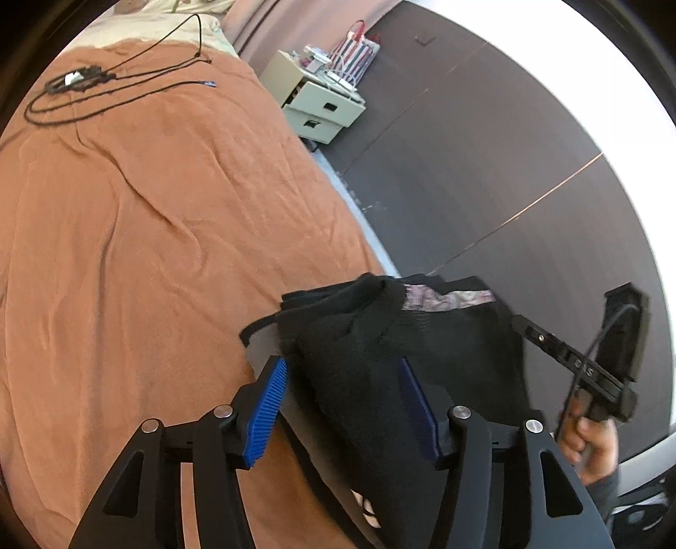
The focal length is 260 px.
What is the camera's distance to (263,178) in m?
0.281

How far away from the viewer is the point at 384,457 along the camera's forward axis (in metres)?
0.130

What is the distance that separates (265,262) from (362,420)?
0.172 metres

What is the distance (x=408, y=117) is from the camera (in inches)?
37.85

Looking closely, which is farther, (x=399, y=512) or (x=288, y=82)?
(x=288, y=82)

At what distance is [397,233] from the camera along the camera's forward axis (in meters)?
1.181

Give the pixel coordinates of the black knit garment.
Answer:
[380,380]

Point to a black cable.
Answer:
(105, 85)

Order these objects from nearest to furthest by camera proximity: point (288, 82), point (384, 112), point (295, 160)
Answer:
point (295, 160) < point (288, 82) < point (384, 112)

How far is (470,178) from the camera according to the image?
0.889 m

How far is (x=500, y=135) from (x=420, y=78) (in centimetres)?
45.7

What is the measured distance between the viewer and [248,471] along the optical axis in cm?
14.9

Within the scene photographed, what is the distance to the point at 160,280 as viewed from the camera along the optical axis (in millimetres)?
173

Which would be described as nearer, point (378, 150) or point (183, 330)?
point (183, 330)

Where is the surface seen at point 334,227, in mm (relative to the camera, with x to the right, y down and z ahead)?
(-4, -86, 340)

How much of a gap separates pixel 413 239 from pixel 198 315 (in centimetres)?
108.7

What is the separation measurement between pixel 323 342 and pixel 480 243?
3.326 ft

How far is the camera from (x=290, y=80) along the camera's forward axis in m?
0.803

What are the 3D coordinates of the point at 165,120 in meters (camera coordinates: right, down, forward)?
(-0.206, -0.205, 0.208)
